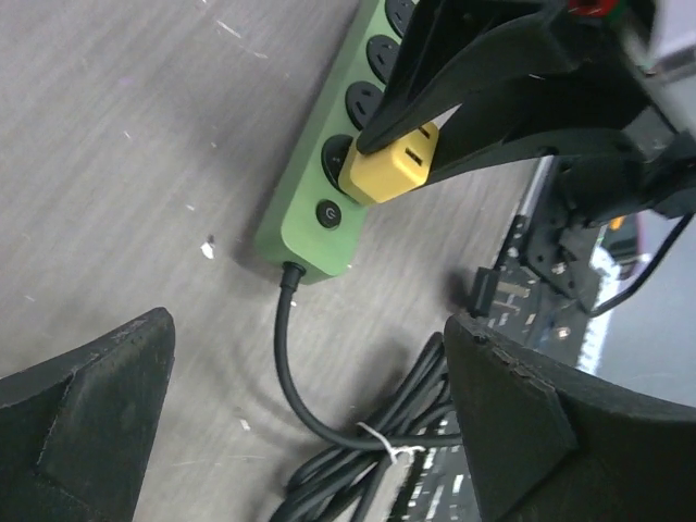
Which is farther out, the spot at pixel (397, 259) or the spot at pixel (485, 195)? spot at pixel (485, 195)
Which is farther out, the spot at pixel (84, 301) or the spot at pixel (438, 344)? spot at pixel (438, 344)
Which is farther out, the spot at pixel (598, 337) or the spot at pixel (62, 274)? spot at pixel (598, 337)
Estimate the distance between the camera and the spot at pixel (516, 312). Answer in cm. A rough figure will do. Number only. 39
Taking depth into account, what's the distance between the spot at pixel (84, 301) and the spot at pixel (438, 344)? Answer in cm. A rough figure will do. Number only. 22
